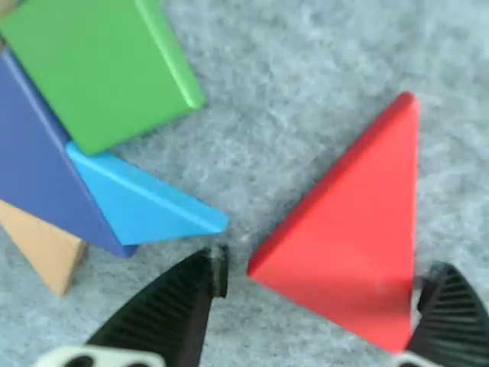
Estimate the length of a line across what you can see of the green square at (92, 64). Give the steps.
True size ≈ 3.5 cm
Opposite edges: (39, 89), (169, 28)
Size in pixels = √((169 - 39)² + (89 - 28)²) = 144 px
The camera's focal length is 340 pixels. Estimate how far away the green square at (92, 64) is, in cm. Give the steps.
Depth = focal length · true size / size in pixels = 340 · 3.5 / 144 = 8.3 cm
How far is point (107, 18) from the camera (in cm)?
7.3
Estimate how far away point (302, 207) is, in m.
0.093
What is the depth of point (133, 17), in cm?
7.2
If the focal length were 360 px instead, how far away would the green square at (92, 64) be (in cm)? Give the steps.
Depth = focal length · true size / size in pixels = 360 · 3.5 / 144 = 8.8 cm
